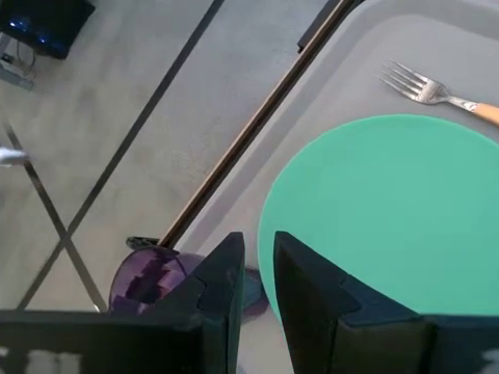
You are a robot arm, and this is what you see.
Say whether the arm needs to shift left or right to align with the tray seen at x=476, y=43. right
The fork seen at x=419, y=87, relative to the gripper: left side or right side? right
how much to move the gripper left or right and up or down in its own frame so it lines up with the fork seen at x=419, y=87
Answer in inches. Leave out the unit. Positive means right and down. [7.3, -1.5]
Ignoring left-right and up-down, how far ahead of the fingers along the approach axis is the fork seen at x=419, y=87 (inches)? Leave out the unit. 10.0
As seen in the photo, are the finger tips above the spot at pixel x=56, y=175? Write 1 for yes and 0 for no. 0
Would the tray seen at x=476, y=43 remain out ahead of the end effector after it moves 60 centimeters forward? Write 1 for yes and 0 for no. 0
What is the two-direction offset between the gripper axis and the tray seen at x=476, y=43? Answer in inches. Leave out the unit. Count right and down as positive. [9.0, -3.1]
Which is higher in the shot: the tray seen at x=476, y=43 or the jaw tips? the tray seen at x=476, y=43
